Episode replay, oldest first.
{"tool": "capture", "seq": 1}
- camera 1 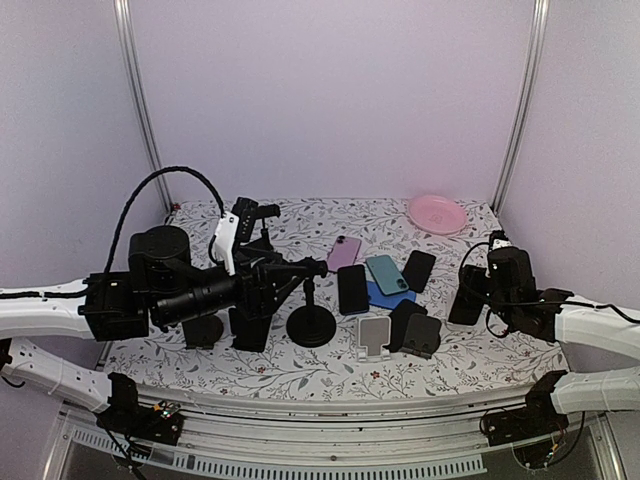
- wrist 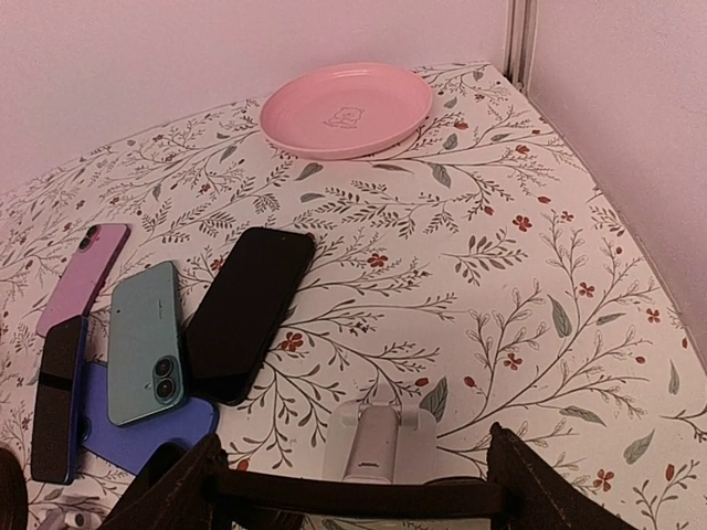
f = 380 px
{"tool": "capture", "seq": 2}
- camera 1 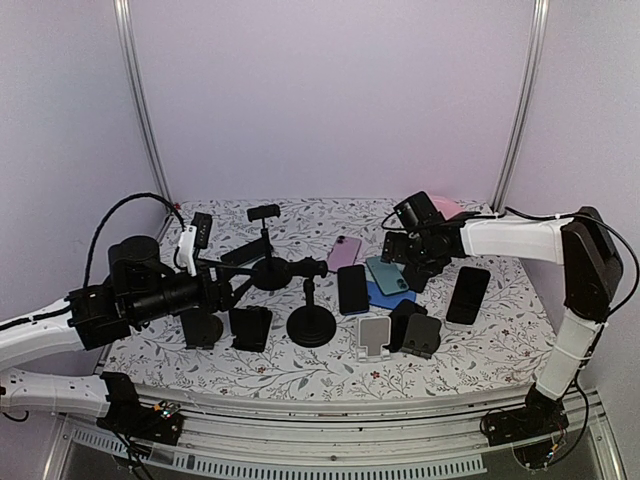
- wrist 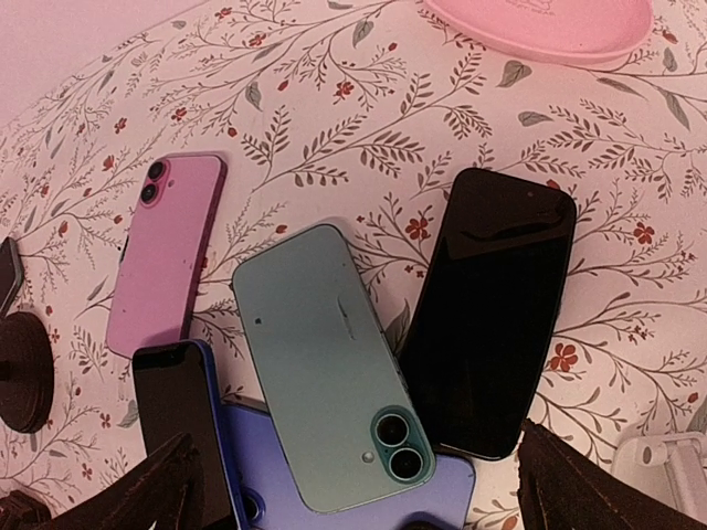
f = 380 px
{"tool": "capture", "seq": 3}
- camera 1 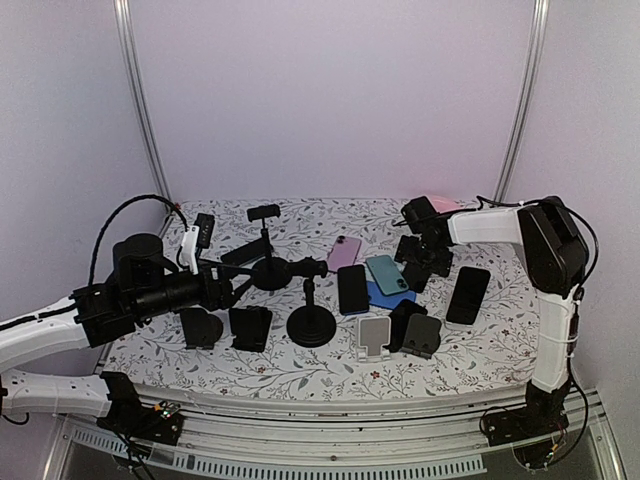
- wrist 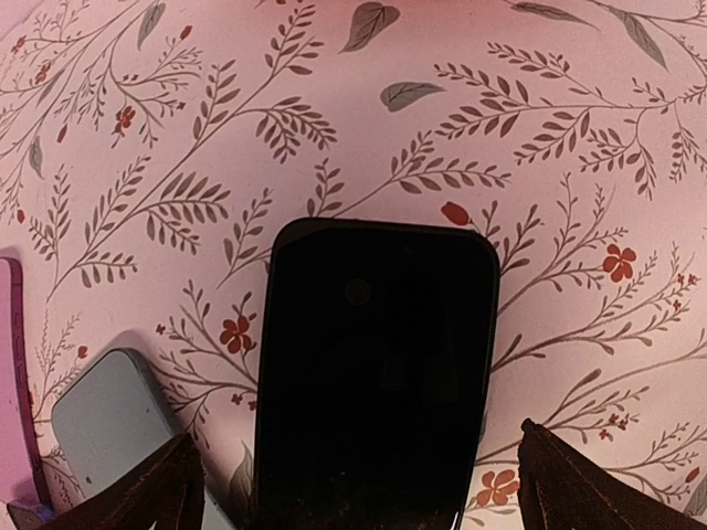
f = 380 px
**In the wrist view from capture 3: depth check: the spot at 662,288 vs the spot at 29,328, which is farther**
The spot at 29,328

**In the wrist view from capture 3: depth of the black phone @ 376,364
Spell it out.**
One hundred ten millimetres

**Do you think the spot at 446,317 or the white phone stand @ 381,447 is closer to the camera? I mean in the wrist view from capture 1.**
The white phone stand @ 381,447

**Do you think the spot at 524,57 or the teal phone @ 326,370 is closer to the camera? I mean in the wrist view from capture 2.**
The teal phone @ 326,370

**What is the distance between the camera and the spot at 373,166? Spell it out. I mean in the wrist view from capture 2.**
Two hundred nineteen millimetres

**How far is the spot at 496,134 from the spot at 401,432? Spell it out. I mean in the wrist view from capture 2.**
One hundred seventy-six millimetres

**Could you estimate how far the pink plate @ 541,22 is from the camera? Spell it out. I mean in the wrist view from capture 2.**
Two hundred nineteen millimetres

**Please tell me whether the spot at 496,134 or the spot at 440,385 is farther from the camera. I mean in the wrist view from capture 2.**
The spot at 496,134

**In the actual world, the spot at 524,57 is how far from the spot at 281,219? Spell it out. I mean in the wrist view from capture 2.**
Two hundred millimetres

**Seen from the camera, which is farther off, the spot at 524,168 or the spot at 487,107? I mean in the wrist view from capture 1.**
The spot at 487,107

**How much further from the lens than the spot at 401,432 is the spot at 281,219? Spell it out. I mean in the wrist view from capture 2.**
Sixty-one millimetres

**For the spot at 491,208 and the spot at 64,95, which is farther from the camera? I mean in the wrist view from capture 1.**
The spot at 64,95

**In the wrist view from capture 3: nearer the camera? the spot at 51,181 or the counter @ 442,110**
The counter @ 442,110

